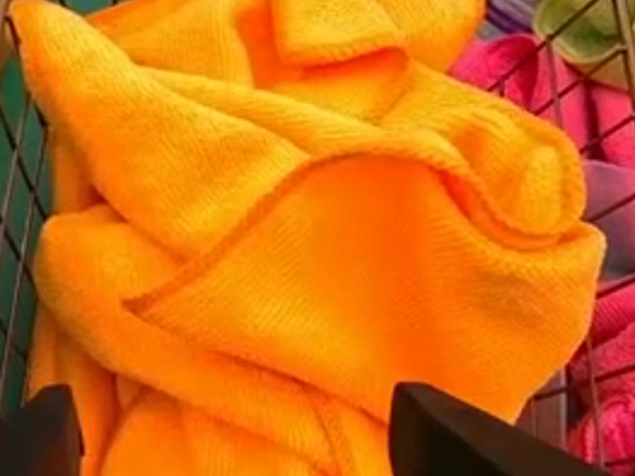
what's the real distance the spot at column 199, row 211 to the spot at column 281, row 107
Roughly is fine. -> 5 centimetres
Say the depth of the spot at column 385, row 337. Roughly is fine. -> 23 centimetres
How far does the spot at column 143, row 397 lie from the point of view of this shot? Roughly is fine. -> 26 centimetres
Tell me the distance from the viewpoint to the spot at column 71, row 182. Roughly is fine. -> 28 centimetres
